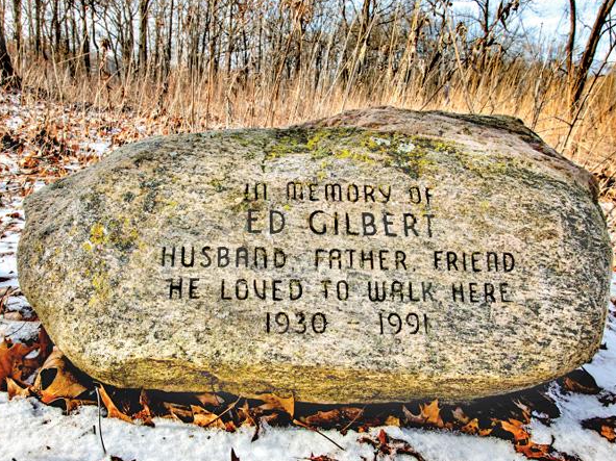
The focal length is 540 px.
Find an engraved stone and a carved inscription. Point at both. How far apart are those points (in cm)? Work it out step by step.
Engraved stone: pixel (326, 258), depth ≈ 85.0 cm
Carved inscription: pixel (339, 255), depth ≈ 85.3 cm
Offset in the image plane ≈ 2.1 cm
Depth offset = 85.3 − 85.0 = 0.3 cm
Total distance = √(offset in the image plane² + depth offset²) = √(2.1² + 0.3²) = 2.1 cm
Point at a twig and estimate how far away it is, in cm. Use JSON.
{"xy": [99, 423], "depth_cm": 77.1}
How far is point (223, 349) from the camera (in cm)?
79.4
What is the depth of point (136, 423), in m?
0.790
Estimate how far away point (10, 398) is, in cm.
79.7
